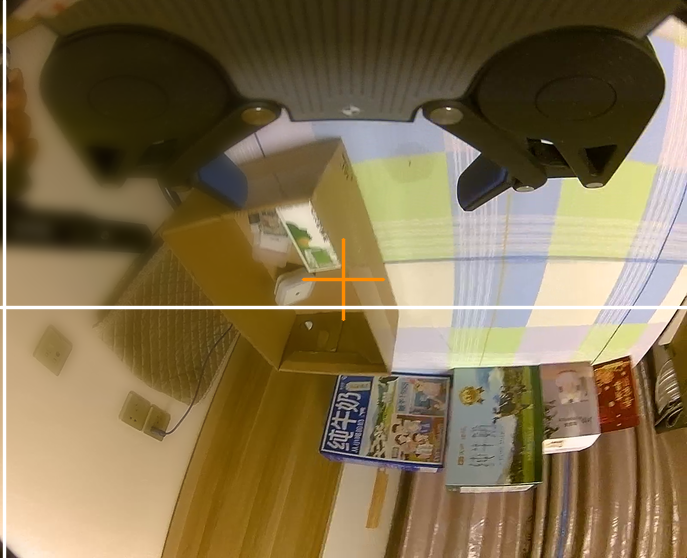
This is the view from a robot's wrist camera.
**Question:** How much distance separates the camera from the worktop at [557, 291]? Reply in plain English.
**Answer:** From the lens, the worktop at [557, 291] is about 0.448 metres away.

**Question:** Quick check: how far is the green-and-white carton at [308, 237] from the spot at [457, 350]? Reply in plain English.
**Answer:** Going straight from the green-and-white carton at [308, 237] to the spot at [457, 350] covers 0.425 metres.

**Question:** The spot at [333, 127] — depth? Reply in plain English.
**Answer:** The spot at [333, 127] has a depth from the camera of 0.333 metres.

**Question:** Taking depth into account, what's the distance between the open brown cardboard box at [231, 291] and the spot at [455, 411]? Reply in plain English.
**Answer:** distance from the open brown cardboard box at [231, 291] to the spot at [455, 411] is roughly 0.498 metres

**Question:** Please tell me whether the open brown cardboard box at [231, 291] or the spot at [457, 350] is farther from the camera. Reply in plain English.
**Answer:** Checking the open brown cardboard box at [231, 291] against the spot at [457, 350], the farther from the camera turns out to be the spot at [457, 350].

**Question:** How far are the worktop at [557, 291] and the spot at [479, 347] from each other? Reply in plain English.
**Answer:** Measured point to point, the worktop at [557, 291] and the spot at [479, 347] are 0.210 metres apart.

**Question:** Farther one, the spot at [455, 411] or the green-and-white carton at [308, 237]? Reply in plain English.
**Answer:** Of the pair the spot at [455, 411] and the green-and-white carton at [308, 237], the one farther out is the spot at [455, 411].

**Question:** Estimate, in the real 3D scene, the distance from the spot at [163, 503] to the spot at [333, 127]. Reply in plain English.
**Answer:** Measured point to point, the spot at [163, 503] and the spot at [333, 127] are 1.056 metres apart.

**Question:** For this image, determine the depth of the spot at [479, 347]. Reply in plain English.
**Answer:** From the look of it, the spot at [479, 347] is 0.605 metres from the camera.

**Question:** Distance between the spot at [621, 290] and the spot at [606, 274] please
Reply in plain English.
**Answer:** A string stretched from the spot at [621, 290] to the spot at [606, 274] would measure 0.062 metres.

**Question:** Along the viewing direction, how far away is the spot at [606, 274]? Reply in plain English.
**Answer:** The spot at [606, 274] appears at a camera distance of 0.393 metres.

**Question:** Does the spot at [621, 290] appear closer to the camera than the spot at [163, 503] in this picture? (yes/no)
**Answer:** yes

